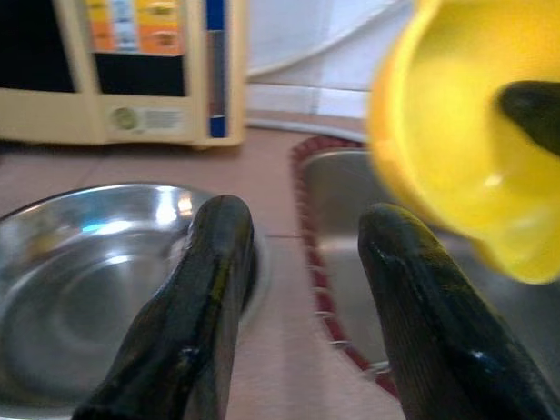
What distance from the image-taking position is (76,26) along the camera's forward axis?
26.6 cm

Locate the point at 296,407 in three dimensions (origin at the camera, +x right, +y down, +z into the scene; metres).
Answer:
(0.008, 0.091, 0.166)

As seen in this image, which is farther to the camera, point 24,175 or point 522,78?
point 24,175

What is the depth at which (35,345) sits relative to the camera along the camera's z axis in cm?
17.9

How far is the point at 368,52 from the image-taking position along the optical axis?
0.46 m

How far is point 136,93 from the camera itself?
0.972 feet

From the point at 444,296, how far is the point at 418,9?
128mm

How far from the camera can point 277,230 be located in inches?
10.90

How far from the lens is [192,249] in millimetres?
74

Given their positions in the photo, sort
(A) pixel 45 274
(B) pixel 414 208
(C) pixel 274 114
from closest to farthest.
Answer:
(B) pixel 414 208, (A) pixel 45 274, (C) pixel 274 114

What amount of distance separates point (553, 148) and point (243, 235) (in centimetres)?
16.6

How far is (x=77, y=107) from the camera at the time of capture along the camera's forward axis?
0.30m

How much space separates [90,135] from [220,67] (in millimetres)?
125

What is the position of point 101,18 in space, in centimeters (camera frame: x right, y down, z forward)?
(-13.0, -13.9, 26.5)

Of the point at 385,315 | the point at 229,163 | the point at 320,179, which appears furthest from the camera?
the point at 320,179

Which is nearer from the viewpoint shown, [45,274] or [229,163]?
[45,274]

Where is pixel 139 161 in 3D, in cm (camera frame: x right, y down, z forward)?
(-13.1, -4.5, 34.0)

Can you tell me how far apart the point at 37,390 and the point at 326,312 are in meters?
0.15

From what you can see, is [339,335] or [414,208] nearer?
[414,208]

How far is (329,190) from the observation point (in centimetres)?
44.1

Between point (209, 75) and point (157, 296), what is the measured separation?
0.27m

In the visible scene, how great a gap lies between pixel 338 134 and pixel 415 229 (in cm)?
36.2

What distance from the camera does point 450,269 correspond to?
67 millimetres
